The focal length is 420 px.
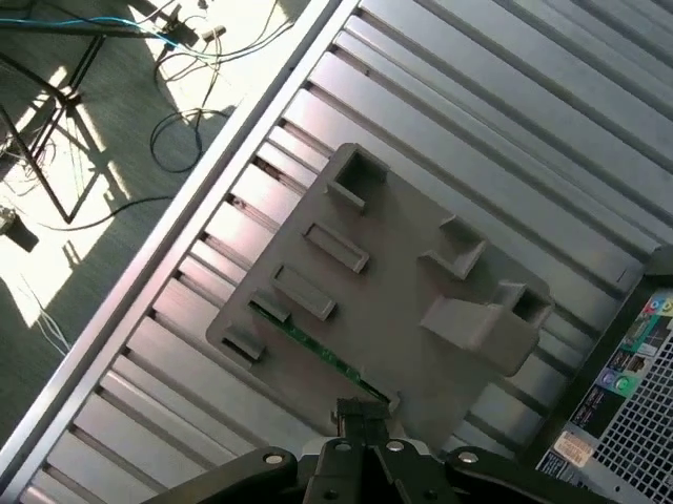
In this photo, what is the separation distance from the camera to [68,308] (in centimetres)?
118.8

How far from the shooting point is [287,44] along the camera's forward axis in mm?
360

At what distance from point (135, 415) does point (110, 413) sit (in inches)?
0.80

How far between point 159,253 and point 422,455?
0.31 meters

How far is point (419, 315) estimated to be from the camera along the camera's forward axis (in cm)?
34.8

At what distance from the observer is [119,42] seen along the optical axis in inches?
47.15

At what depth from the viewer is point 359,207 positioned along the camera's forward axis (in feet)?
1.05

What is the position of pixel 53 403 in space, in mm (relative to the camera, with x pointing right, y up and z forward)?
(-241, -125, 353)

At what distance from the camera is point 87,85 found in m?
1.20

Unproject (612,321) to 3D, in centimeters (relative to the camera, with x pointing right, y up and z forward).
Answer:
(22.7, -5.2, 33.6)

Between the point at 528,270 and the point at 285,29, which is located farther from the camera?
the point at 285,29

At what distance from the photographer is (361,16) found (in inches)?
14.37

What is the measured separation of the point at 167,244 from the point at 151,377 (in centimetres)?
11.6

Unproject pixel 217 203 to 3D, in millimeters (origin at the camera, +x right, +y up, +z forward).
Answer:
(-101, 47, 358)

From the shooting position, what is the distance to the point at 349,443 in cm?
12.0

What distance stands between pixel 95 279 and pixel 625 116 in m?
1.27

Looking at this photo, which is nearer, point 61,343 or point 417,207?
point 417,207

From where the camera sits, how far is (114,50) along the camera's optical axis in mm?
1197

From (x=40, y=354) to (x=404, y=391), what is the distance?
1.25 m

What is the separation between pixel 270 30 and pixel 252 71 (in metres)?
0.13

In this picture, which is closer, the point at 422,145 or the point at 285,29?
the point at 422,145
